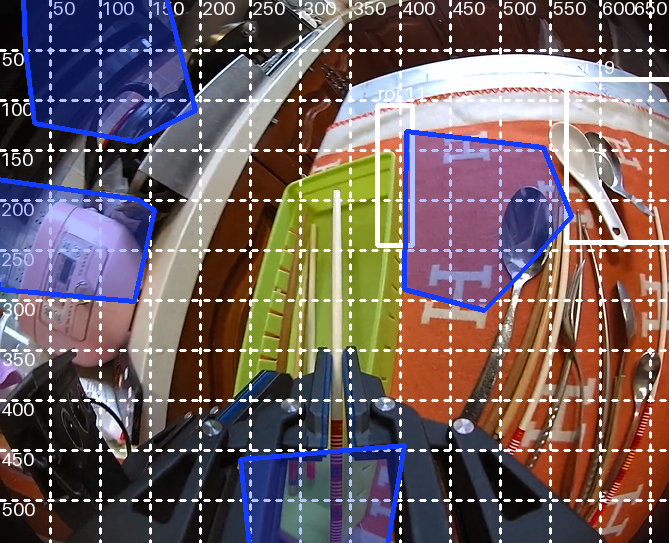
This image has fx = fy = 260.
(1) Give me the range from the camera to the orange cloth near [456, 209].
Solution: 18.2 centimeters
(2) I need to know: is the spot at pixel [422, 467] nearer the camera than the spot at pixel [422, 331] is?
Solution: yep
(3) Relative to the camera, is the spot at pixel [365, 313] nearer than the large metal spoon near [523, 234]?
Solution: nope
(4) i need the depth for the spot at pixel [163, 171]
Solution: 26.1 centimeters
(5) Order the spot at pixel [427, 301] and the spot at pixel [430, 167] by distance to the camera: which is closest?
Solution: the spot at pixel [427, 301]
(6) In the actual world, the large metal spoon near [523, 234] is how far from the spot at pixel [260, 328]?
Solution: 21.3 centimeters
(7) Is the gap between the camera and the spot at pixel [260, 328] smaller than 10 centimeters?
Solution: nope
